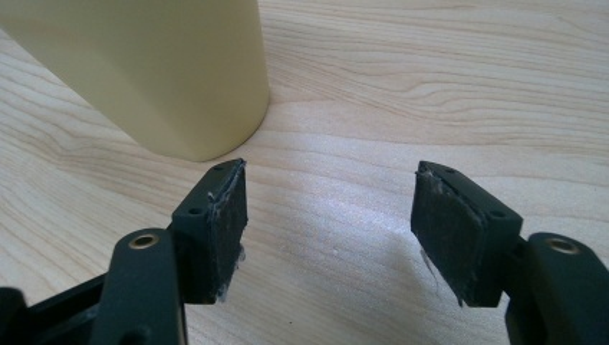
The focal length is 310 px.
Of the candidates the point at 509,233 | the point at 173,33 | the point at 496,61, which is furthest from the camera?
the point at 496,61

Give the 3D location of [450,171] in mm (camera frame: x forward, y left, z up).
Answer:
(90, -42, 0)

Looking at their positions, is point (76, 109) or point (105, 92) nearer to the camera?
point (105, 92)

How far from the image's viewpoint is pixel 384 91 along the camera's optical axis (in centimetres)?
15.8

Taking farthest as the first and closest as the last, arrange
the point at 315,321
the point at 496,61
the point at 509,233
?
the point at 496,61
the point at 315,321
the point at 509,233

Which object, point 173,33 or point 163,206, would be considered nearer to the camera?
point 173,33

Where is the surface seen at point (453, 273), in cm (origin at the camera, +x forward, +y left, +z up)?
(7.9, -3.8, -2.6)

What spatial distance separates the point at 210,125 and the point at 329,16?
11.7 cm

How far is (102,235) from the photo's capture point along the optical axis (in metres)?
0.135

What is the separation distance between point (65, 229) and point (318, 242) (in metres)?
0.113

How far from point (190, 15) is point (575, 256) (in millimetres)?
109

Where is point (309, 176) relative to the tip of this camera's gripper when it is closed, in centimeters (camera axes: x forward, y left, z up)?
(2.6, 0.6, 0.5)

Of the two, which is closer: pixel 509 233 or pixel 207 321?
pixel 509 233

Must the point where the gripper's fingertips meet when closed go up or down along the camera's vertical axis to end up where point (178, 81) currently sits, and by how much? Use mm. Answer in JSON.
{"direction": "up", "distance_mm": 37}

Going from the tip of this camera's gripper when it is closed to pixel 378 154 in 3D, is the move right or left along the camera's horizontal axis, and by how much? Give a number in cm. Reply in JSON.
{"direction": "right", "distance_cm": 2.4}

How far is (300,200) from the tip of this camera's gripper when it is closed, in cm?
2.3

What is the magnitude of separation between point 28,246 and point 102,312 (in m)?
0.125

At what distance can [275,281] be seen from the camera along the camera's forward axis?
0.385ft

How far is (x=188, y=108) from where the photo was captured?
4.49 inches

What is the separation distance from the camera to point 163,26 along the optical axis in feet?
0.282

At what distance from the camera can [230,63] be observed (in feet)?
0.366

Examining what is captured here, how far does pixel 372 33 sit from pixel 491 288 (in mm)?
154

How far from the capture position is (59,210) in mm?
144

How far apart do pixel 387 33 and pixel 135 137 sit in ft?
0.476

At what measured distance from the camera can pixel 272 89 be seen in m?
0.167

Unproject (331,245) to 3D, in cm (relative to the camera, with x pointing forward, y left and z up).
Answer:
(12.2, -1.1, -2.8)

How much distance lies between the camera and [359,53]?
0.571 feet
